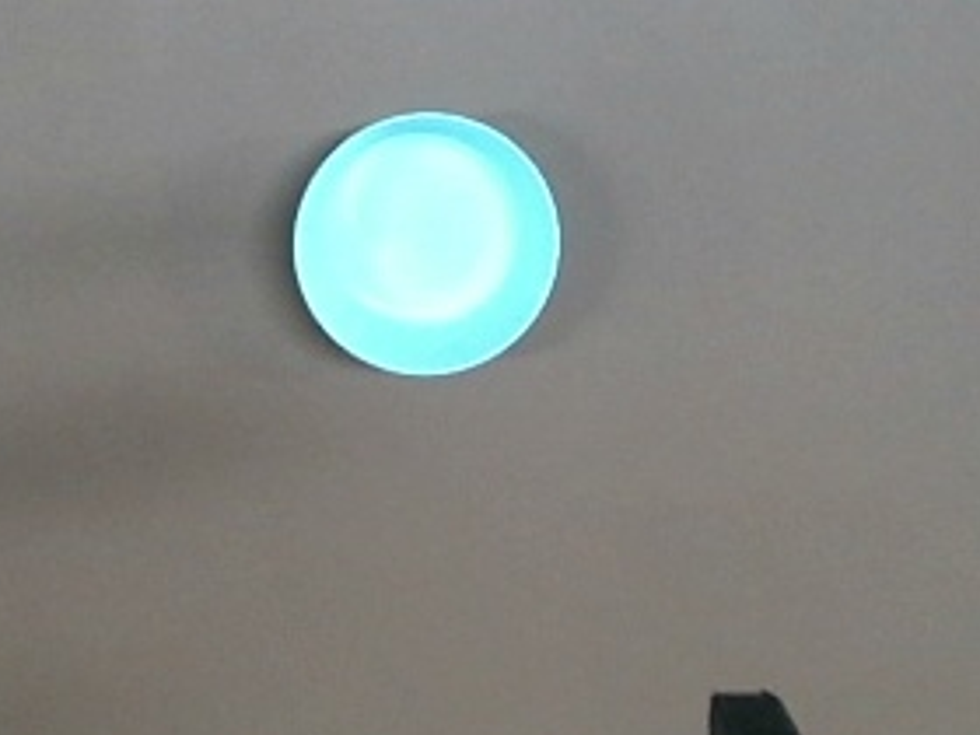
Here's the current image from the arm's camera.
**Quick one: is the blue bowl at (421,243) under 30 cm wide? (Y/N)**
Y

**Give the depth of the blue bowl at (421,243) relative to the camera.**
64.7 cm

